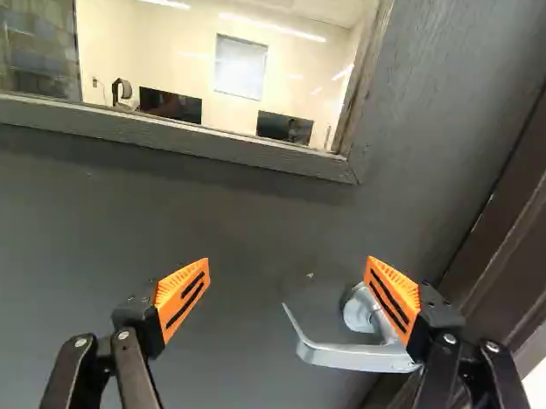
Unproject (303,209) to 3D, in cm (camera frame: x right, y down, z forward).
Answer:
(3.2, 0.6, 21.8)

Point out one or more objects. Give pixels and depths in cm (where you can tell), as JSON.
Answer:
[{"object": "silver lever handle", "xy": [353, 355], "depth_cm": 18.0}, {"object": "window", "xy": [230, 75]}]

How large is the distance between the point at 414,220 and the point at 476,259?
70 millimetres

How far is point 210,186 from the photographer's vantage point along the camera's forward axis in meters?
0.212

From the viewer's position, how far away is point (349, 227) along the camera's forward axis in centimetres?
22.1

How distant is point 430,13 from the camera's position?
163 mm

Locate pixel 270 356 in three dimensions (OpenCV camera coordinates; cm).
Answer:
(-0.3, 21.6, 28.4)

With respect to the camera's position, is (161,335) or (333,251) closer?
(161,335)

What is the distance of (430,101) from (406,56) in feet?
0.144

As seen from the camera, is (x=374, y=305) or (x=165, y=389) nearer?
(x=374, y=305)

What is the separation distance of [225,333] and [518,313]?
0.309m

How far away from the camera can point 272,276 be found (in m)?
0.243

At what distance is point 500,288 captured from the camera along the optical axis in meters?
0.177

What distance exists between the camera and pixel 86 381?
9.3 cm

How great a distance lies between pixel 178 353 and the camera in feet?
0.923

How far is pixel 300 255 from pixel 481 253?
0.181 m

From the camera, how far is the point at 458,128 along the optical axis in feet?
0.604
